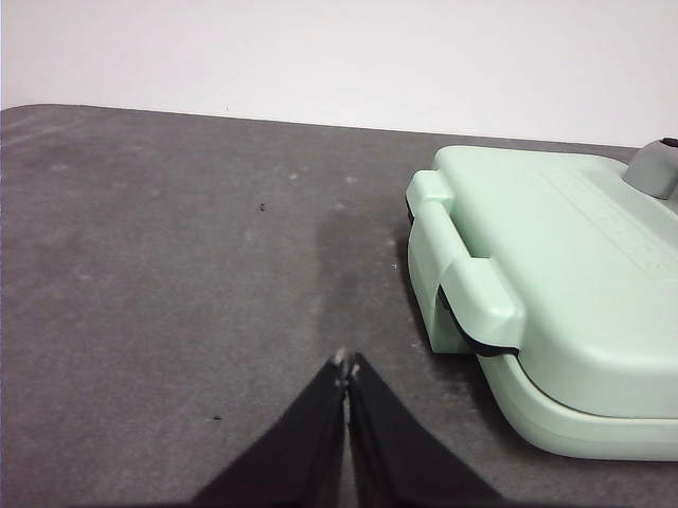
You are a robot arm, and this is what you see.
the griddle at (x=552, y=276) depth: 23.6 cm
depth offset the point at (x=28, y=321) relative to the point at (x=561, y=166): -8.4 cm
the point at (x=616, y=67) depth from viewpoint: 69.2 cm
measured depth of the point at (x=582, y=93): 70.9 cm
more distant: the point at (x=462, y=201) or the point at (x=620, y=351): the point at (x=462, y=201)
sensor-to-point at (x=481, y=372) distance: 29.3 cm
